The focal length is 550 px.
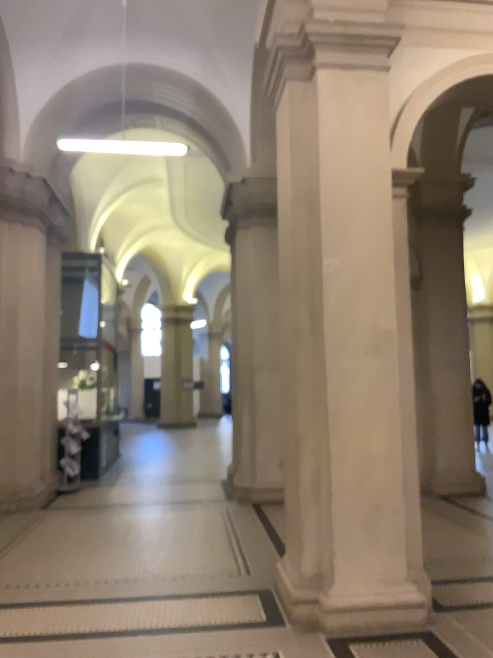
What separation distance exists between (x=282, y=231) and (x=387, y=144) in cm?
104

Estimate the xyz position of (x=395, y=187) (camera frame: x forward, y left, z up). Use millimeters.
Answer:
(4125, -1123, 1004)

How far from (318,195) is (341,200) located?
0.57ft

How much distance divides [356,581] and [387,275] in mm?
2127

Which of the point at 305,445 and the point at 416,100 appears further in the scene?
the point at 416,100

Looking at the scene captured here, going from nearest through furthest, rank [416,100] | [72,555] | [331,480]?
[331,480]
[416,100]
[72,555]

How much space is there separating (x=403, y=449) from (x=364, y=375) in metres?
0.65

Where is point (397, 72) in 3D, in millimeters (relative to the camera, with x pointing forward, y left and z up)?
(4379, -1212, 1984)

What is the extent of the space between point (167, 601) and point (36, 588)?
1.08 meters

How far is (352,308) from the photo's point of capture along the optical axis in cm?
393

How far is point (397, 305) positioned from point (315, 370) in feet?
2.60

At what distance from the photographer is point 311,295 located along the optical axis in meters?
4.04

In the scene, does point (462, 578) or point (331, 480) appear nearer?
point (331, 480)

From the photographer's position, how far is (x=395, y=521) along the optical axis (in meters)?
3.92

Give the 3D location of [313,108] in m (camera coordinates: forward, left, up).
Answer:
(4.07, -0.50, 1.58)

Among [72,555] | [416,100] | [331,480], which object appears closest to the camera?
[331,480]

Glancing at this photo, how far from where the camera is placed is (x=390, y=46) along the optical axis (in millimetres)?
4191

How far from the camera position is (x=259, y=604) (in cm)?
395

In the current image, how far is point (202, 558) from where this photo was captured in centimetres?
488

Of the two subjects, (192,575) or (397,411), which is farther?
(192,575)

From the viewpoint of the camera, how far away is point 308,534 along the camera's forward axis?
155 inches

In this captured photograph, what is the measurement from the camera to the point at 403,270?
4152mm

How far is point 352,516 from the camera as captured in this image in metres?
3.76
